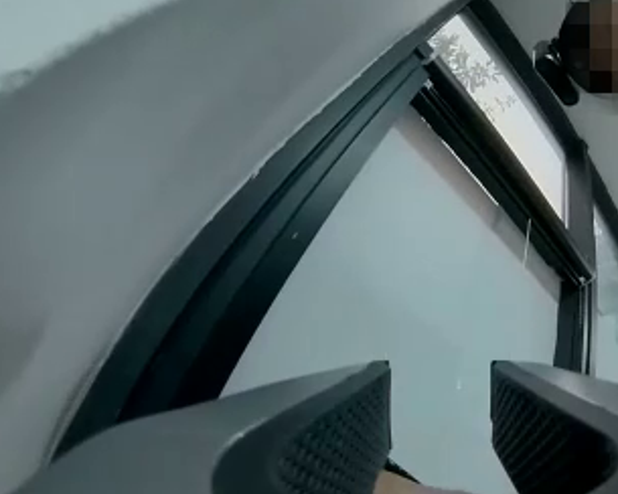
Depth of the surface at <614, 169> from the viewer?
About 115.6 centimeters.
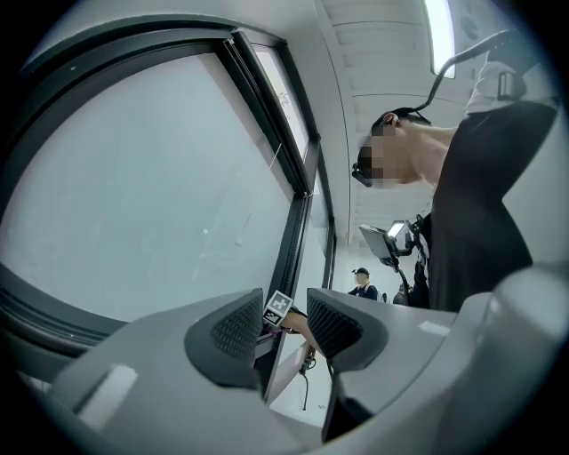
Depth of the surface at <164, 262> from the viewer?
About 22.2 centimeters.
